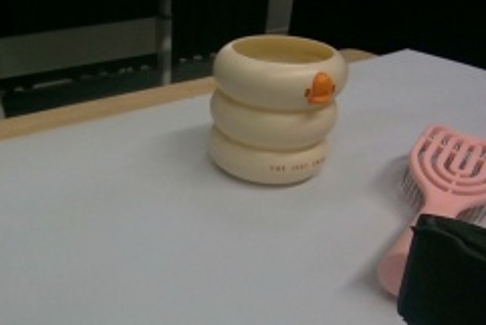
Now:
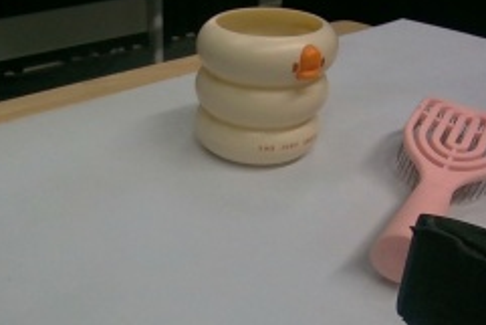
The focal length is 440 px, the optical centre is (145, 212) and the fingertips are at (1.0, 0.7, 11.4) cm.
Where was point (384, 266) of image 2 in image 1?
[390, 283]
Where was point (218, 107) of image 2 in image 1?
[232, 128]
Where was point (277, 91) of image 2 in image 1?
[289, 115]
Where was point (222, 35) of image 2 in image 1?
[239, 60]
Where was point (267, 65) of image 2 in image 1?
[280, 90]
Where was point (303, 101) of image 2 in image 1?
[313, 125]
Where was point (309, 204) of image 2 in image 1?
[318, 223]
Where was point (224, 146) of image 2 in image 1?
[237, 165]
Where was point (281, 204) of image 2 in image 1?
[291, 222]
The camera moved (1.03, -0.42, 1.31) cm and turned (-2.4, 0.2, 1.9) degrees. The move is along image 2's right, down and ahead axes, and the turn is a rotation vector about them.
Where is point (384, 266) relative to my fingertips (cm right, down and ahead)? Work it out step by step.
In image 1: (390, 283)
Lens distortion: small
Corrected for the turn = (390, 283) rotated by (2.4, -0.2, -1.9) degrees = (389, 256)
Disparity in y = 256 − 266 = -10 px
Pixels from centre = 256 − 212 = 44 px
Depth = (focal length × move down − pixels from centre × move ahead) / disparity = (440 × (-0.42) − 44 × 1.31) / (-10) = (-184.8 − 57.64) / (-10) = -242.44 / (-10) = 24.2 cm
Right of the camera = (x − centre x) × depth / focal length = (384 − 145) × 24.2 / 440 = 13.1 cm
Down from the camera = (y − centre y) × depth / focal length = (266 − 212) × 24.2 / 440 = 3.0 cm
Offset = (right, down, depth) − fingertips = (13.1, 3.0, 24.2) − (1.0, 0.7, 11.4) = (12.1, 2.3, 12.8) cm
Between the fingers? no
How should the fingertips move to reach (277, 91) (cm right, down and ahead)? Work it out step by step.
In image 1: (289, 115)
Lens distortion: small
Corrected for the turn = (289, 115) rotated by (2.4, -0.2, -1.9) degrees = (285, 91)
Disparity in x = 285 − 277 = 8 px, too small to triangulate
Depth by eye ≈ 30.9 cm
Right of the camera = (x − centre x) × depth / focal length = (277 − 145) × 30.9 / 440 = 9.3 cm
Down from the camera = (y − centre y) × depth / focal length = (91 − 212) × 30.9 / 440 = -8.5 cm
Offset = (right, down, depth) − fingertips = (9.3, -8.5, 30.9) − (1.0, 0.7, 11.4) = (8.3, -9.2, 19.5) cm
Between the fingers? no
